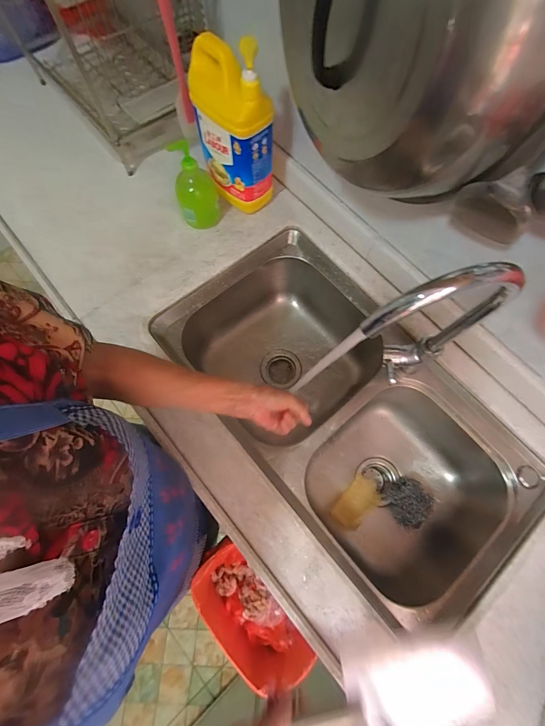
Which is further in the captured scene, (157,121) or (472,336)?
(157,121)

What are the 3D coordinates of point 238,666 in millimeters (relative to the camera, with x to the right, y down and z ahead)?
(-61, 559, 541)

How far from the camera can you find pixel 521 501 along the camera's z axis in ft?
1.791

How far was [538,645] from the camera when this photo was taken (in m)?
0.437

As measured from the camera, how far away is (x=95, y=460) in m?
0.229

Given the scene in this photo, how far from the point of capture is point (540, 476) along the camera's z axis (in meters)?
0.540

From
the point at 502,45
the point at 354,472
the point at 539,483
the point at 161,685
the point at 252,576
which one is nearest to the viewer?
the point at 502,45

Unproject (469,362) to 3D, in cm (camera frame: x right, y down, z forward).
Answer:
(38.9, 0.1, 58.6)

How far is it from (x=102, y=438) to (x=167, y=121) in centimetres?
79.4

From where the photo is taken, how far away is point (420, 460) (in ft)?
2.346

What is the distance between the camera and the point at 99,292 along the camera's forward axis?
65.3 cm

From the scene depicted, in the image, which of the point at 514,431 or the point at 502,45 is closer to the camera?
the point at 502,45

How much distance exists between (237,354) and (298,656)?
67.6 centimetres

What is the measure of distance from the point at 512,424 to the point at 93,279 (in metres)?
0.889

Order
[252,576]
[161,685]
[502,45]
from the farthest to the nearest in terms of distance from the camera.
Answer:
1. [161,685]
2. [252,576]
3. [502,45]

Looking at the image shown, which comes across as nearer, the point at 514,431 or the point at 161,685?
the point at 514,431

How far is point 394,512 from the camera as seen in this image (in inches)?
26.42

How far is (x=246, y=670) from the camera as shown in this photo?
1.814ft

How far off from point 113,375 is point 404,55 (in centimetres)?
44.1

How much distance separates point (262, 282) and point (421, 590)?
74.2 centimetres

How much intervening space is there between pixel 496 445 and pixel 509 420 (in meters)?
0.053

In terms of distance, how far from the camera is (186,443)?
21.04 inches

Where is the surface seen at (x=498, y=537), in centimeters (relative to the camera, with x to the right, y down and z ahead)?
(40.9, 31.6, 52.5)
